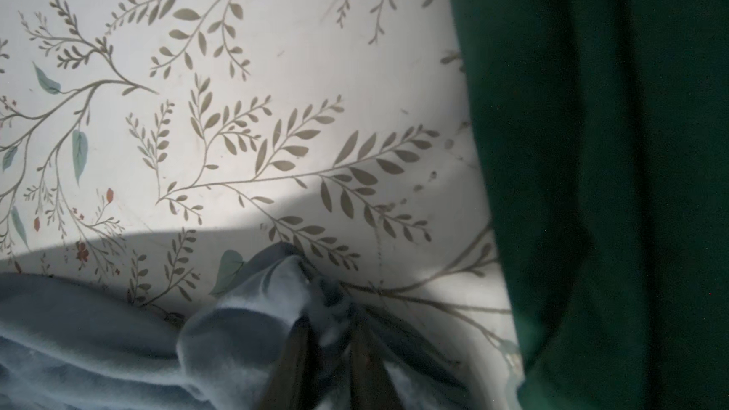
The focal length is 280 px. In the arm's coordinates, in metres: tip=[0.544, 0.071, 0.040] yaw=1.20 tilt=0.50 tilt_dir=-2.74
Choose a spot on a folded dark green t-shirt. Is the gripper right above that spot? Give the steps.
Folded dark green t-shirt: pixel (619, 146)
Spot straight below the gripper: (328, 334)
Gap right in the picture ≈ 0.063 m
Gap up in the picture ≈ 0.060 m
Picture right, in the arm's axes = (cos(yaw), sin(yaw)) = (cos(1.20), sin(1.20)) = (0.362, 0.932)
Picture up, in the arm's axes = (-sin(yaw), cos(yaw)) = (-0.932, 0.362)
Move = gap right × picture right + gap up × picture up = 0.063 × (0.362, 0.932) + 0.060 × (-0.932, 0.362) = (-0.033, 0.080) m
Goal = tip + move = (0.544, 0.071) + (-0.033, 0.080) = (0.511, 0.151) m
Length of the move = √((-0.033)² + 0.080²) = 0.087 m
Lined up (within 0.02 m)? 0.087 ≥ 0.02, so no
